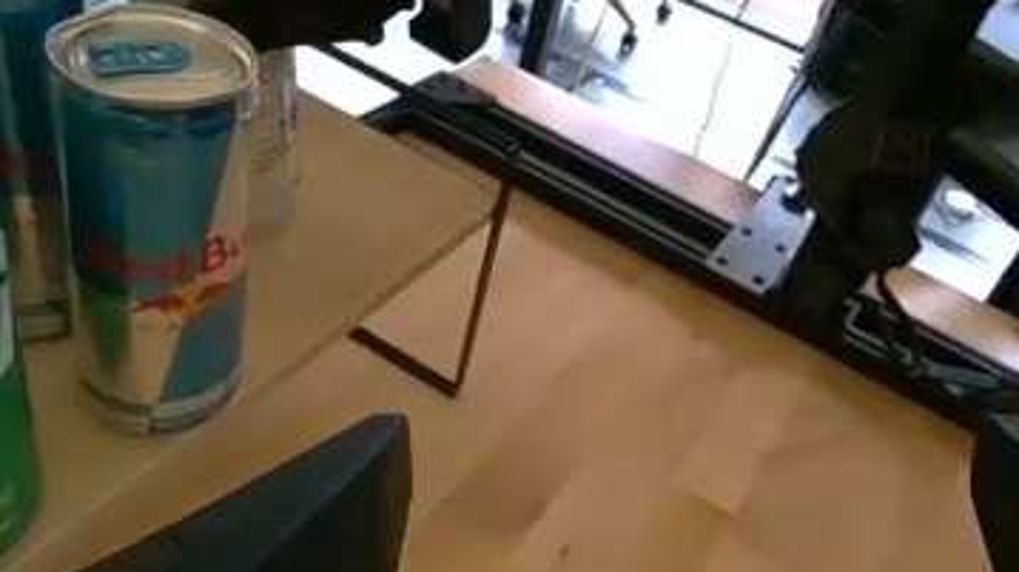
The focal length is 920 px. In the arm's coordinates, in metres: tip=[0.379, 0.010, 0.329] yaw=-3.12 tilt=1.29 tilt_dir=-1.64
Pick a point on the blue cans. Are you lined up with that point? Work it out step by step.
Blue cans: at (149, 197)
Where the gripper would land if it went straight down: below the image
Offset right in the image ≈ -0.114 m
Offset up in the image ≈ 0.139 m
Image right, in the arm's axes = (cos(yaw), sin(yaw)) = (cos(-3.12), sin(-3.12)) = (-1.000, -0.022)
Image up, in the arm's axes = (-sin(yaw), cos(yaw)) = (0.022, -1.000)
Move = offset right × image right + offset up × image up = -0.114 × (-1.000, -0.022) + 0.139 × (0.022, -1.000) = (0.117, -0.136) m
Target = tip + move = (0.379, 0.010) + (0.117, -0.136) = (0.496, -0.126) m
Distance to move = √(0.117² + (-0.136)²) = 0.179 m
Lined up (within 0.02 m)? 0.179 ≥ 0.02, so no
